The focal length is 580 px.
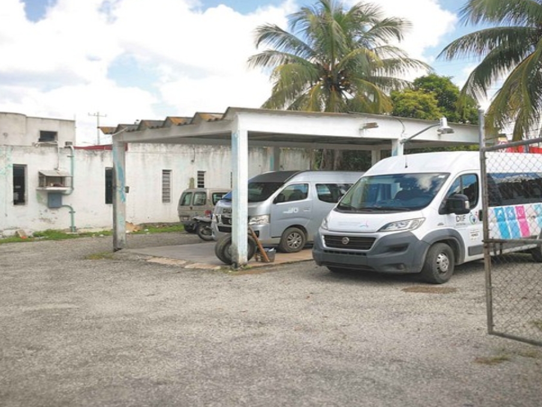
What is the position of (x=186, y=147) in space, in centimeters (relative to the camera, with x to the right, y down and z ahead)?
(-346, -231, 2399)

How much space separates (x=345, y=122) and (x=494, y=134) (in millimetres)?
5589

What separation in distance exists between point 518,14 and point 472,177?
8222 millimetres

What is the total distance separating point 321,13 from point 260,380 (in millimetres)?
17139

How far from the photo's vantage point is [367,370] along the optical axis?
4989 mm

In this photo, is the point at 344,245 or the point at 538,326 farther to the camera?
the point at 344,245

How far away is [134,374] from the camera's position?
5118mm

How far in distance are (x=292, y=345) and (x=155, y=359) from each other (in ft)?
4.46

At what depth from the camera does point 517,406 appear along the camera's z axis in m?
4.05

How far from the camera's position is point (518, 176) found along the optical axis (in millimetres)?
10135

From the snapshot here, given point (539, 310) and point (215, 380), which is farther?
point (539, 310)

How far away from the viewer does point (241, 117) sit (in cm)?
1131

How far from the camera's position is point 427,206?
9.08m

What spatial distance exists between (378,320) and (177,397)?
9.93 ft

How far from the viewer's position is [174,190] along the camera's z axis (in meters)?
23.8

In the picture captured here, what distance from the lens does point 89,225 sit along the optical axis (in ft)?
71.5

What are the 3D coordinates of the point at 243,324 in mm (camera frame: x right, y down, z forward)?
(-328, 1433, 6865)

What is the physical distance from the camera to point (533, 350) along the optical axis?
531cm

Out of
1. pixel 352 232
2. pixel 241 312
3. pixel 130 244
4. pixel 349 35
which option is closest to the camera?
pixel 241 312

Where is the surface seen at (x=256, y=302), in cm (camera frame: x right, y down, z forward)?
(-21, 140, 818)

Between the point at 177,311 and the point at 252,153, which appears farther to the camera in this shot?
the point at 252,153

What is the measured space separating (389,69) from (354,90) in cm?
147

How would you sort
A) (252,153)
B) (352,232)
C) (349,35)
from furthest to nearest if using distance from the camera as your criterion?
1. (252,153)
2. (349,35)
3. (352,232)
